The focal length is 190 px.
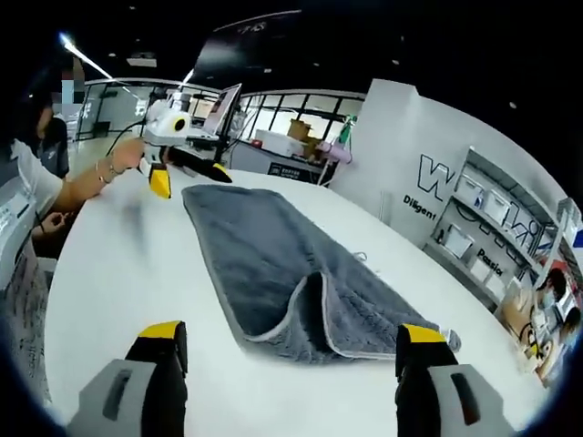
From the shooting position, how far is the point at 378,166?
90.46 inches

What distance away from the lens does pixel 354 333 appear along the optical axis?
0.218m

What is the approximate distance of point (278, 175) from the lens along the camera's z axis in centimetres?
229.8

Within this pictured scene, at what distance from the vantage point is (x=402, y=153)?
2.039 m

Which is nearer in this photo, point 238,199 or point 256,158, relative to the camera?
point 238,199

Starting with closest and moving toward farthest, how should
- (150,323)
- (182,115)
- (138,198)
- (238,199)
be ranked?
(150,323) → (182,115) → (138,198) → (238,199)

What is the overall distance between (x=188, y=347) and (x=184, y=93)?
572.5 cm

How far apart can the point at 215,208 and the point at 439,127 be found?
8.819 ft

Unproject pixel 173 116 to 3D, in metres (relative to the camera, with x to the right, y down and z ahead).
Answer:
(-0.192, -0.189, 0.218)

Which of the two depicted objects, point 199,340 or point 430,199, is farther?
point 430,199

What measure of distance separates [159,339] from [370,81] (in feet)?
11.870

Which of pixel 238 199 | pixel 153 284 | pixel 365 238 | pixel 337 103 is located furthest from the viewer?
pixel 337 103

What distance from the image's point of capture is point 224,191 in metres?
0.499

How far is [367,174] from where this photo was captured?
7.947 ft

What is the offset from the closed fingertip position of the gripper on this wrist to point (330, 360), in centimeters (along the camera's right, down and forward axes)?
(3.0, 8.7, 5.2)

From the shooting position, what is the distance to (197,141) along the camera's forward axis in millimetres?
590

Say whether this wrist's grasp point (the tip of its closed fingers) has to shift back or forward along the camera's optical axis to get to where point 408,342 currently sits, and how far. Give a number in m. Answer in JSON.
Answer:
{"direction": "back", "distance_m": 0.054}

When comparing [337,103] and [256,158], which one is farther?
[337,103]

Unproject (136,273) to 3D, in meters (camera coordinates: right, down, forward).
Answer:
(-0.202, 0.051, 0.181)

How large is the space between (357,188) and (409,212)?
2.689 feet

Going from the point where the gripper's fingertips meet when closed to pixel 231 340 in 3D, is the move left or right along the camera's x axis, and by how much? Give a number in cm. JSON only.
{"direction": "left", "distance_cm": 7.6}

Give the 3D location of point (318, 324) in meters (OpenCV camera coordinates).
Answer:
(0.031, 0.113, 0.219)

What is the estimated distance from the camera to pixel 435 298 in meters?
0.406

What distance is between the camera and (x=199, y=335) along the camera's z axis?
6.29 inches

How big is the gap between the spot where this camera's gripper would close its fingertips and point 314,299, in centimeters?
13.2

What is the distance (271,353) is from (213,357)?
0.061m

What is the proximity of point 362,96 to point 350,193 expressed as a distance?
177.8 centimetres
